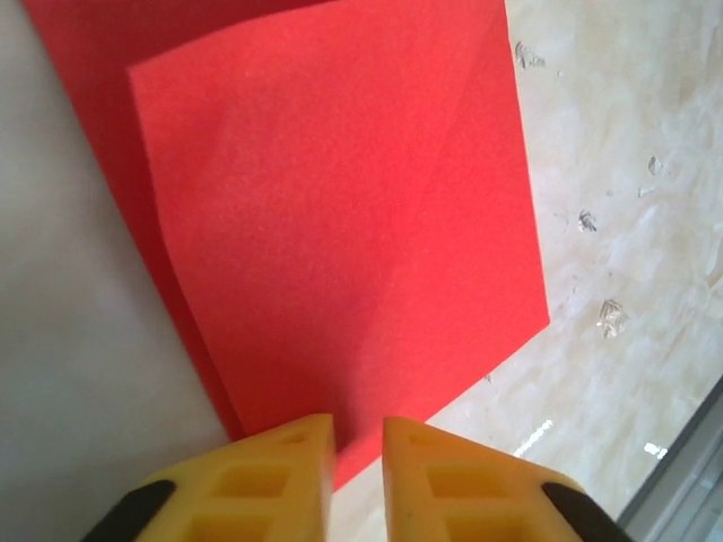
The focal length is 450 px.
The gripper is lined up with the red paper at x=314, y=166 once it moves 1 centimeter to the left and 5 centimeters up.
